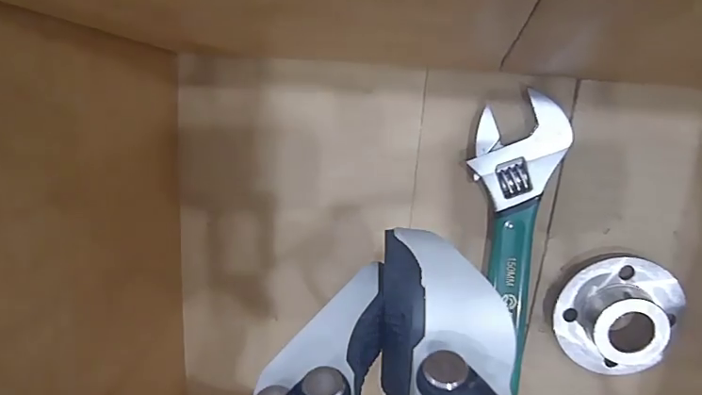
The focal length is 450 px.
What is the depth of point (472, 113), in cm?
19.7
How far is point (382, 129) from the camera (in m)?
0.203
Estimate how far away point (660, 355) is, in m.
0.191
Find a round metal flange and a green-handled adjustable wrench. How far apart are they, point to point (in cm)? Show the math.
Round metal flange: pixel (618, 312), depth ≈ 18.4 cm
Green-handled adjustable wrench: pixel (514, 173), depth ≈ 18.8 cm
Offset in the image plane ≈ 7.2 cm
Depth offset = 18.8 - 18.4 = 0.4 cm
Straight-line distance = √(offset in the image plane² + depth offset²) = √(7.2² + 0.4²) = 7.2 cm
